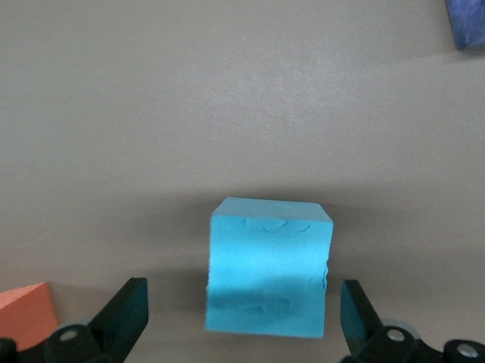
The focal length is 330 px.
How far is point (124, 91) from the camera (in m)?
0.22
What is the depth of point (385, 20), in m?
0.21
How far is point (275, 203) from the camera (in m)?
0.21
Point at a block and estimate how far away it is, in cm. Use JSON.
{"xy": [270, 244], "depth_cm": 16.4}
